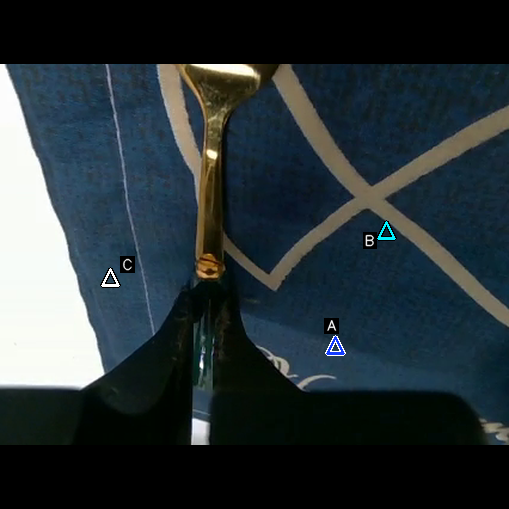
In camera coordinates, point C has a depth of 0.15 m.
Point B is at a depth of 0.11 m.
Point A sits 0.16 m from the camera.
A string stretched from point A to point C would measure 0.08 m.
